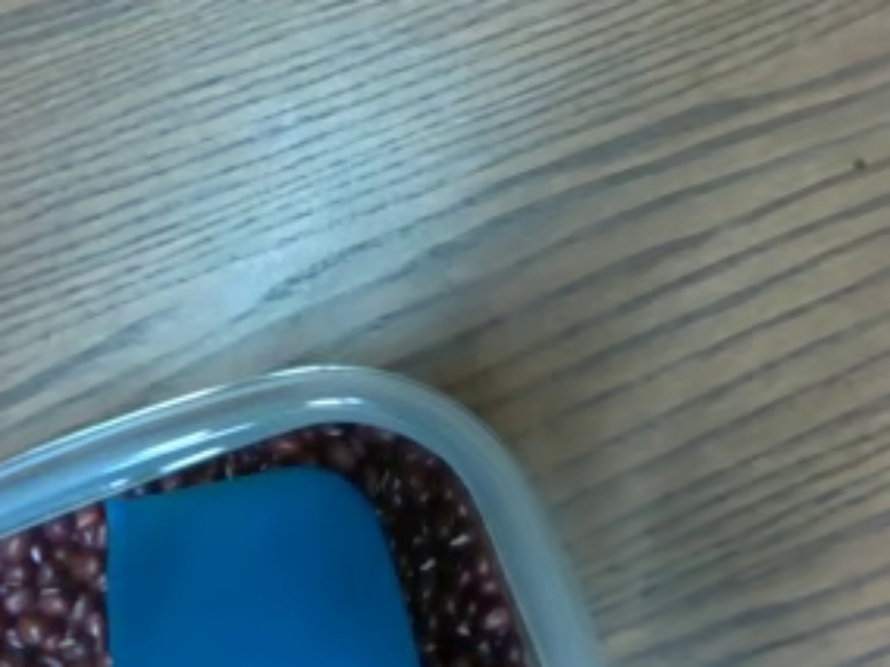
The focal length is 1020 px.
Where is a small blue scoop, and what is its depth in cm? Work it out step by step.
Pixel: (258, 621)
Opposite edges: (115, 647), (405, 618)
Apparent size = sqrt((405 - 115)^2 + (647 - 618)^2) = 291 px
True size ≈ 4.8 cm
Distance from the camera = focal length * true size / apparent size = 1020 * 4.8 / 291 = 16.8 cm
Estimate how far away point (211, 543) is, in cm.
18.0
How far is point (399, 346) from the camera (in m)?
0.268
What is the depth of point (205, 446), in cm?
19.6
